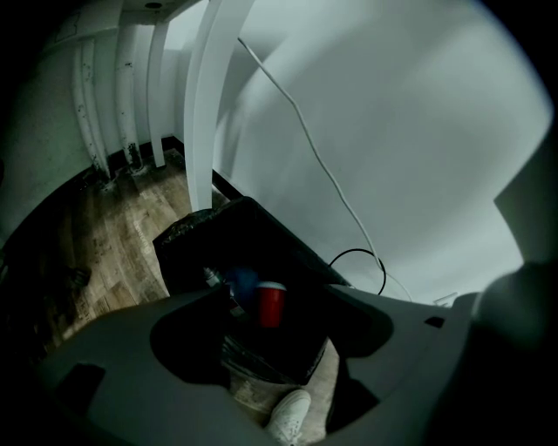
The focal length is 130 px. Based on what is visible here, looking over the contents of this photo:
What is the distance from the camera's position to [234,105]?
1.066 ft

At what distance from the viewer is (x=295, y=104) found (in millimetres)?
188

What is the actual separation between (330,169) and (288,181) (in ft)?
0.43

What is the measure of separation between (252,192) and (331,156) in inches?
12.41

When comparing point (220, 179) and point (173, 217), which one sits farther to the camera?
point (220, 179)

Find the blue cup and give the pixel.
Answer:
[243, 281]

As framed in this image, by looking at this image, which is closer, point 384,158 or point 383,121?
point 383,121

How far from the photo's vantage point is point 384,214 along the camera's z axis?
273mm

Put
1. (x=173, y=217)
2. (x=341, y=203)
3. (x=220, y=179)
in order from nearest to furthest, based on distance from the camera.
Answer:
(x=341, y=203) → (x=173, y=217) → (x=220, y=179)

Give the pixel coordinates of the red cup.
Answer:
(269, 303)

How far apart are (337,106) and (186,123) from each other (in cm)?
31.3

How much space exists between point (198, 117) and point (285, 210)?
35.3 centimetres

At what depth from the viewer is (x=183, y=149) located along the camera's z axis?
64.0cm

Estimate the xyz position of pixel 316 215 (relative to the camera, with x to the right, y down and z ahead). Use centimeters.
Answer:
(11.3, -2.3, 38.9)

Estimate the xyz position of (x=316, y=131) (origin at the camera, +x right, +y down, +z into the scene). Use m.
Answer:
(0.085, -0.214, 0.265)

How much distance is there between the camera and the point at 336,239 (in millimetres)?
395

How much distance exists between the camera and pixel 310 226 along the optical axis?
1.396 ft

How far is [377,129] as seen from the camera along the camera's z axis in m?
0.19

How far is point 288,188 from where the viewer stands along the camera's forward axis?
0.40 metres

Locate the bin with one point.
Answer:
(209, 235)
